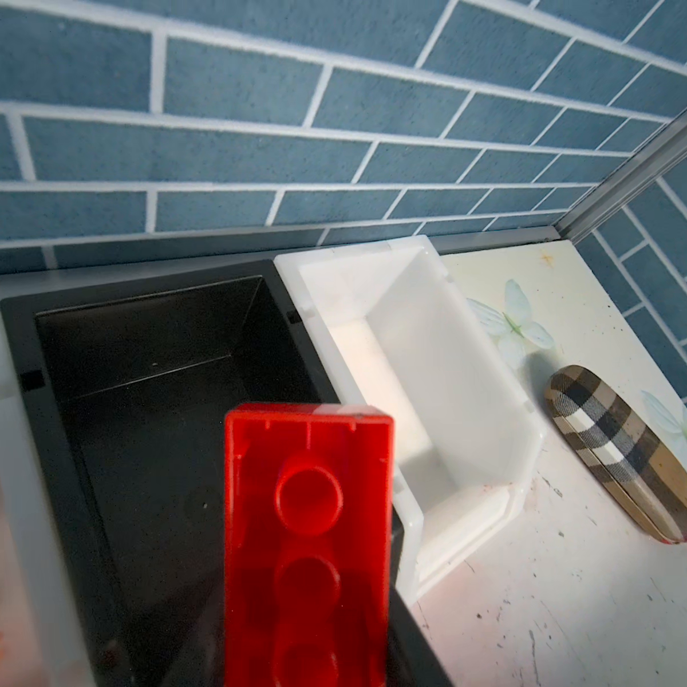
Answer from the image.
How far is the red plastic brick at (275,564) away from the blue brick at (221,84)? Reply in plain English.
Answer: The distance is about 0.216 m.
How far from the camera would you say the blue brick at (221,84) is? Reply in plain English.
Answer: It's about 0.198 m away.
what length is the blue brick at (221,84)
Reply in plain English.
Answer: I'd guess 0.081 m.
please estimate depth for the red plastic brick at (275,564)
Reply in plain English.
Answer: The red plastic brick at (275,564) sits about 0.073 m away.
